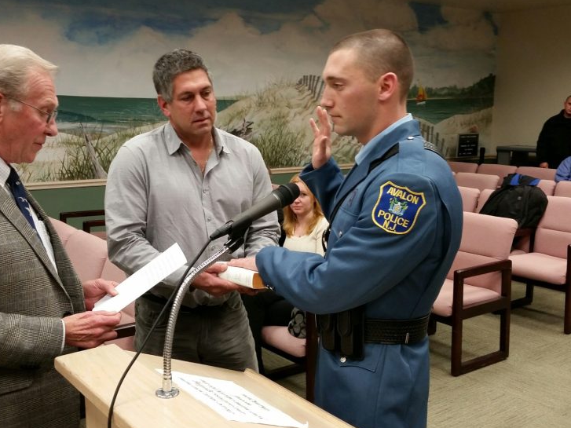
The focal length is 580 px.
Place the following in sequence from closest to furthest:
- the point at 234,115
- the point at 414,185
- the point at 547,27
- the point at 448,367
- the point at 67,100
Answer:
1. the point at 414,185
2. the point at 448,367
3. the point at 67,100
4. the point at 234,115
5. the point at 547,27

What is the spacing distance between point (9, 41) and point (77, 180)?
1.49 m

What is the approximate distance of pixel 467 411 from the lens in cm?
312

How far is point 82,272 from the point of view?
116 inches

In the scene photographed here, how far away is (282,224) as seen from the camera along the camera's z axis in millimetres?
4006

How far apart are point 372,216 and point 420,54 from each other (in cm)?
848

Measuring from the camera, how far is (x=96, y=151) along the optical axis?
19.8 ft

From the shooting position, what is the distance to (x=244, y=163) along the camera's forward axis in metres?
2.02

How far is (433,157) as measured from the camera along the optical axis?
1.36m

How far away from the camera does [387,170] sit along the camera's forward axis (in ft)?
4.43

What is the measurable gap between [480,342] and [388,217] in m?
3.19

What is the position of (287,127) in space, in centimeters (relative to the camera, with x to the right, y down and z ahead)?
(3, -113, 766)

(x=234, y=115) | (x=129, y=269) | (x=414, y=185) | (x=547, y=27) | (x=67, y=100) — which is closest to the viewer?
(x=414, y=185)

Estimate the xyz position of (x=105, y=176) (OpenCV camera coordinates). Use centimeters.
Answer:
(-192, -40, 610)

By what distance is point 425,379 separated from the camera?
4.79 ft

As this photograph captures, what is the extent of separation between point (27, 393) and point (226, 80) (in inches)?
236

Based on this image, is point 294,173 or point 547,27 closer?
point 294,173

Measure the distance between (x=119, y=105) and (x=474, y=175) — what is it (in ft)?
13.5

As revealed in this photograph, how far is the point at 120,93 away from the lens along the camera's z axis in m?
6.15

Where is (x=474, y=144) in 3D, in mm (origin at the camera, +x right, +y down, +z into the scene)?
(3191, -1171, 10110)

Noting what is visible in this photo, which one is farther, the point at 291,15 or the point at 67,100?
the point at 291,15

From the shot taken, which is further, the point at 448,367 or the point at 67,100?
the point at 67,100

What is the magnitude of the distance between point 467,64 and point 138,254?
926cm
